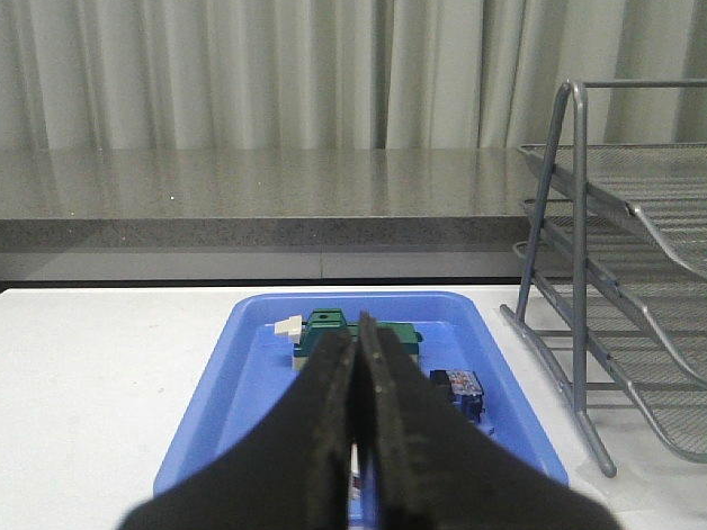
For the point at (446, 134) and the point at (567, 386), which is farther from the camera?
The point at (446, 134)
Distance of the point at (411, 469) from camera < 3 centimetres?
No
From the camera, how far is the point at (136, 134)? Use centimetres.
124.3 centimetres
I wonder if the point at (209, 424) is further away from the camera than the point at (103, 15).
No
